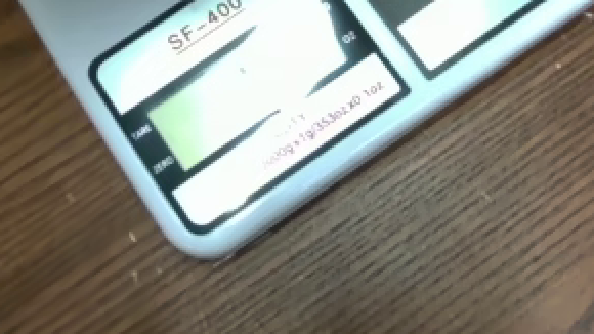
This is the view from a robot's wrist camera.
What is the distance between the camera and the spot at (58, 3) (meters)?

0.181 m.

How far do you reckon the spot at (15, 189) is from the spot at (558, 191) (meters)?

0.154 m.

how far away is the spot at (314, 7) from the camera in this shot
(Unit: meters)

0.177 m.

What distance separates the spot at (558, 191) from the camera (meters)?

0.180 m.

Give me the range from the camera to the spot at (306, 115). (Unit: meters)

0.174 m.

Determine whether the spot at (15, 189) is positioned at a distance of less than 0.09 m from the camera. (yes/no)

No.

